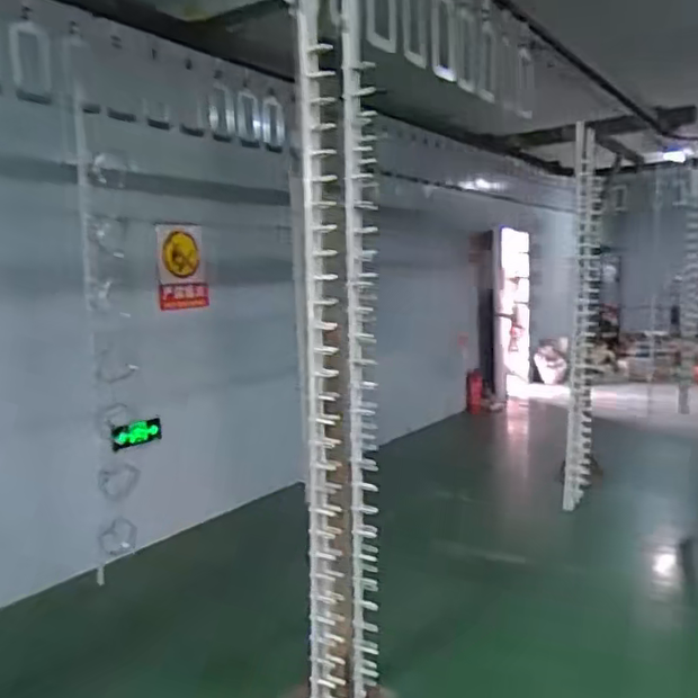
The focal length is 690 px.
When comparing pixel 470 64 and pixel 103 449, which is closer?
pixel 470 64

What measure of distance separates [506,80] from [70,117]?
1258 millimetres

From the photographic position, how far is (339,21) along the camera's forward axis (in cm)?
135.7

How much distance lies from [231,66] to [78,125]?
670 mm

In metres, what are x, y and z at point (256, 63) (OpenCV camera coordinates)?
(-0.333, -1.017, 2.495)

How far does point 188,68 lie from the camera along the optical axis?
2261mm

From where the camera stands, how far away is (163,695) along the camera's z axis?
150.3 cm

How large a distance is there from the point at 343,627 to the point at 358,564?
0.450ft

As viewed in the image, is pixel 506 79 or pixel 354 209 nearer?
pixel 354 209

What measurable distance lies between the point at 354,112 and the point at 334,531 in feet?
2.733

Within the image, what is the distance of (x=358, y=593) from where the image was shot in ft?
4.991

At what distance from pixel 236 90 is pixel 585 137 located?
133.3 cm

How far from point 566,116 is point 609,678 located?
1894 millimetres

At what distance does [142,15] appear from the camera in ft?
6.909

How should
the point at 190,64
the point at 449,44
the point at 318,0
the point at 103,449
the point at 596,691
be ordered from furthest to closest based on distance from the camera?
1. the point at 103,449
2. the point at 190,64
3. the point at 596,691
4. the point at 449,44
5. the point at 318,0

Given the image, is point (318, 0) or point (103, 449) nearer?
point (318, 0)

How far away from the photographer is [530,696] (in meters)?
1.960

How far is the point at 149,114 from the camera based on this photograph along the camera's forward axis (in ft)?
7.051

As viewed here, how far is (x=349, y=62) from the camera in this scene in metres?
1.382

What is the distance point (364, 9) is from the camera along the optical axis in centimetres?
142.8

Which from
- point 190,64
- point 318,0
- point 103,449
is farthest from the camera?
point 103,449

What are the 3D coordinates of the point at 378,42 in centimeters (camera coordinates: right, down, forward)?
(6.2, -64.9, 148.8)

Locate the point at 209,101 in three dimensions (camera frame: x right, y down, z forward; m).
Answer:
(-0.472, -0.835, 2.360)
